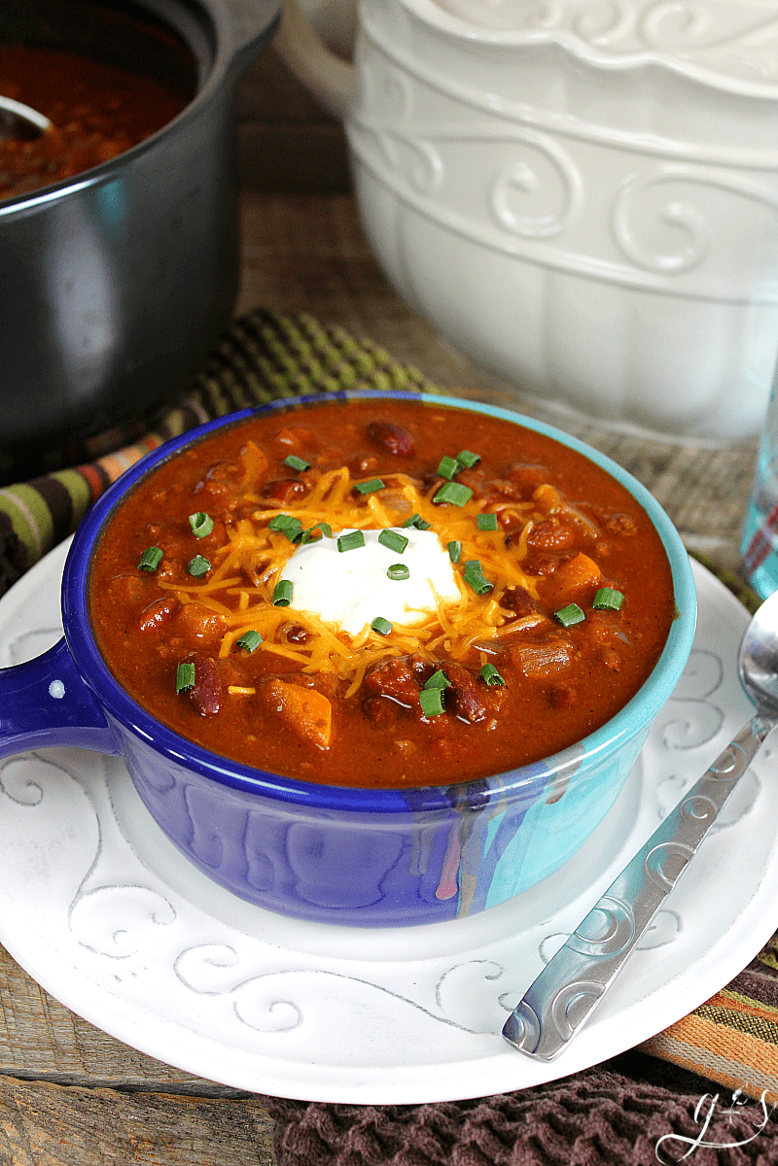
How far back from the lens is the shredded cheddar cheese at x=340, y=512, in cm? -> ~39.3 cm
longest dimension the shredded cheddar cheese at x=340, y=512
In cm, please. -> ~7.7 cm
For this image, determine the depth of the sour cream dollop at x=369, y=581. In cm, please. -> ~37.2 cm
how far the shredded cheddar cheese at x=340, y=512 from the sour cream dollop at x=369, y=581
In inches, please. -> ~1.1 in
